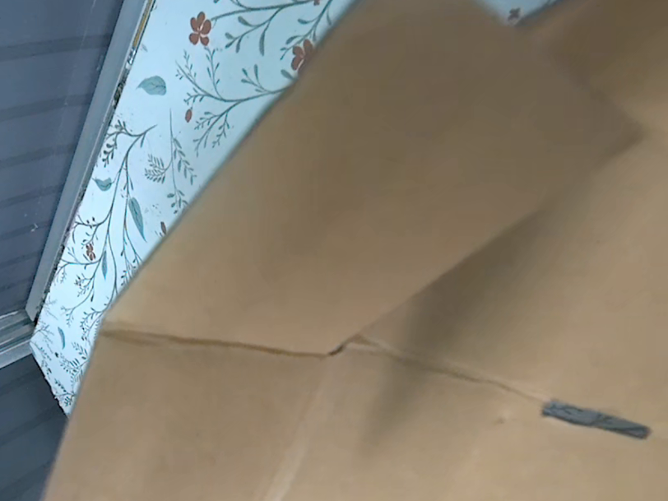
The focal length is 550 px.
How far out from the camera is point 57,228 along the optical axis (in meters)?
0.519

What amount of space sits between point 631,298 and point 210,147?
0.256 metres

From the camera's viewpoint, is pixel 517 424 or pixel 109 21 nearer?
pixel 517 424

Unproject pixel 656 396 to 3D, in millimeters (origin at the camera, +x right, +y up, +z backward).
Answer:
(78, -36, -169)

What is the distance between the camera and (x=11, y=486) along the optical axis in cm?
56.9

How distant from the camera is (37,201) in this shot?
0.493 m

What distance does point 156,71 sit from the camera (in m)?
0.353

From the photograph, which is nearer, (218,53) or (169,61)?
(218,53)

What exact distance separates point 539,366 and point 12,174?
1.461ft

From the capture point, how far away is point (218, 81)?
0.329 meters

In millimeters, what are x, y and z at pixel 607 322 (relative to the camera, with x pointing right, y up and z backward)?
(59, -16, -149)

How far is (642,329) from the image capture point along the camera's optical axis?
15.4 centimetres

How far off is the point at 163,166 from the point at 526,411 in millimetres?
295

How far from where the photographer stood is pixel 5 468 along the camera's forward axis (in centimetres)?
57.5

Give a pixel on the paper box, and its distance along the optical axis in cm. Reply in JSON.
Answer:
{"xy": [473, 498], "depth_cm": 14.8}

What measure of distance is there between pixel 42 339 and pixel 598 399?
1.987ft

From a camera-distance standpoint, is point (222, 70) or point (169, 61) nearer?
point (222, 70)

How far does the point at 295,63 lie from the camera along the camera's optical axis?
0.977 feet
